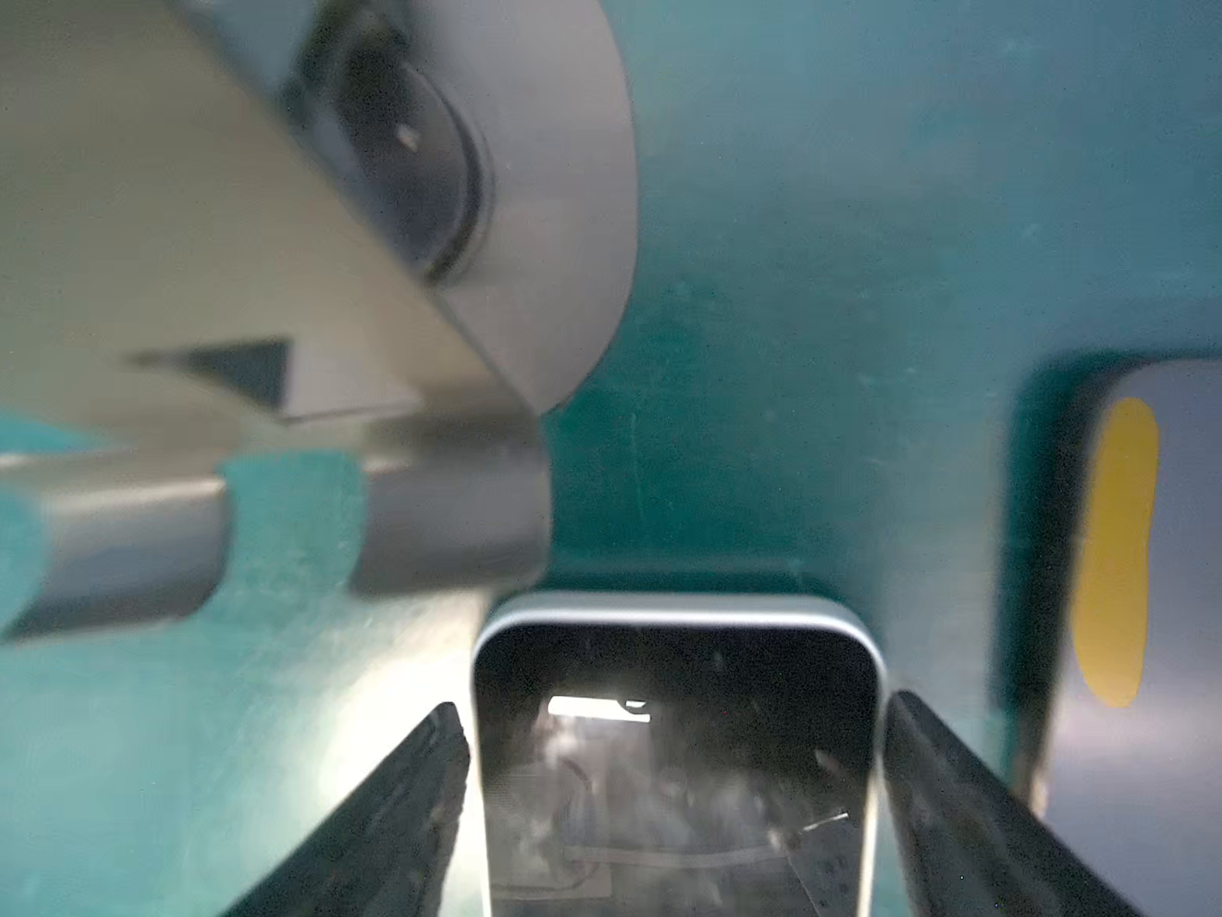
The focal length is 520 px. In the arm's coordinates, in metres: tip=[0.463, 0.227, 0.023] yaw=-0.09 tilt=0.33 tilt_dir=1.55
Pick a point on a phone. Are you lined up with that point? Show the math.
Phone: pixel (677, 804)
Going straight down, the gripper lands at: (658, 726)
Gap right in the picture ≈ 0.003 m
Gap up in the picture ≈ -0.015 m
Picture right, in the arm's axes = (cos(yaw), sin(yaw)) = (cos(-0.09), sin(-0.09)) = (0.996, -0.090)
Picture up, in the arm's axes = (-sin(yaw), cos(yaw)) = (0.090, 0.996)
Move = gap right * picture right + gap up * picture up = 0.003 * (0.996, -0.090) + (-0.015) * (0.090, 0.996) = (0.002, -0.015) m
Target = tip + move = (0.463, 0.227) + (0.002, -0.015) = (0.465, 0.212) m
Distance to move = sqrt(0.002^2 + (-0.015)^2) = 0.015 m
Lined up (within 0.02 m)? 0.015 < 0.02, so yes
